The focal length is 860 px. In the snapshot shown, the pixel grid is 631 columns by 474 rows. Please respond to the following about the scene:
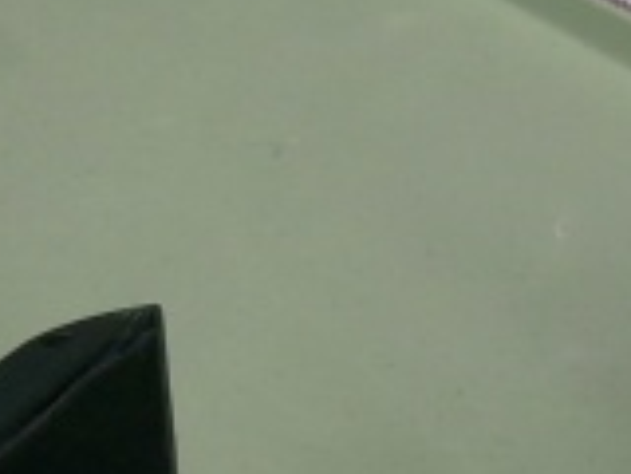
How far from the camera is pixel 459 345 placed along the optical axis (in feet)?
0.582

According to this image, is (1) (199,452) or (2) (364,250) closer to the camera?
(1) (199,452)

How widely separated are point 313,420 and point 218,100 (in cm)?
11.1

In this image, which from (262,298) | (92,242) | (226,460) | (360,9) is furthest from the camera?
(360,9)

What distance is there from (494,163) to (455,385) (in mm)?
64

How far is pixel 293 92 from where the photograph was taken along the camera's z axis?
0.248 meters

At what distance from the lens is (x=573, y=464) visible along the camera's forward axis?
153 millimetres

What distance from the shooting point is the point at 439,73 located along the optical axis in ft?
0.783

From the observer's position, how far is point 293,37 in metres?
0.266

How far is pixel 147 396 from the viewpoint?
87 mm

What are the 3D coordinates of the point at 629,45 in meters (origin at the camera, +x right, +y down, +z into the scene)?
(0.083, -0.052, 0.220)

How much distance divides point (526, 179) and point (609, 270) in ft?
0.114

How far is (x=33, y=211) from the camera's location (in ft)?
0.784

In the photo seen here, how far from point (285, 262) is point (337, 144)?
0.133 feet

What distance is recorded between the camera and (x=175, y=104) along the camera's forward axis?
0.843 ft

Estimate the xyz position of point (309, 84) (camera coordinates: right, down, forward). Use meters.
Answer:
(-0.001, -0.043, 0.248)

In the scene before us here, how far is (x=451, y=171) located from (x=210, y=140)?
0.068 m

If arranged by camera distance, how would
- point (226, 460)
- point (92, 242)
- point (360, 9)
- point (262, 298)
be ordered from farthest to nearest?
point (360, 9) → point (92, 242) → point (262, 298) → point (226, 460)

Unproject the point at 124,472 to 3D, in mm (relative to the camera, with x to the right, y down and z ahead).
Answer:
(-17, 22, 83)

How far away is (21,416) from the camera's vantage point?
0.236 feet

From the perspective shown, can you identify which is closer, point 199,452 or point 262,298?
point 199,452

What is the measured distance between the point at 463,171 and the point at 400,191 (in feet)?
0.054
